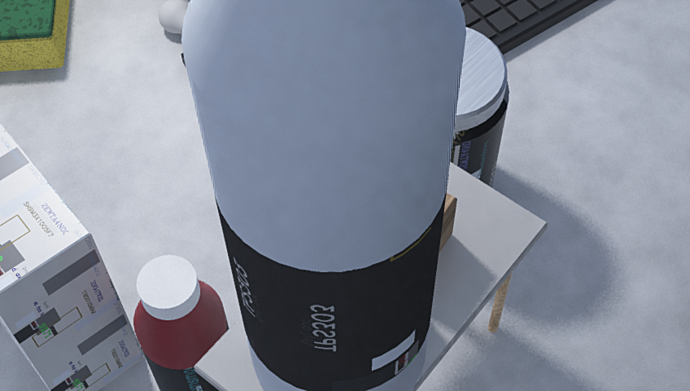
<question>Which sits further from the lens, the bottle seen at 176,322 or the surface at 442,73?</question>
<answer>bottle seen at 176,322</answer>
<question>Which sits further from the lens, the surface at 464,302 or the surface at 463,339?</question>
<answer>surface at 463,339</answer>
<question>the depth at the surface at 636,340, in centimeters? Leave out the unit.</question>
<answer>63.7</answer>
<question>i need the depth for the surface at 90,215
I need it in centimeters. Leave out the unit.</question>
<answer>69.2</answer>
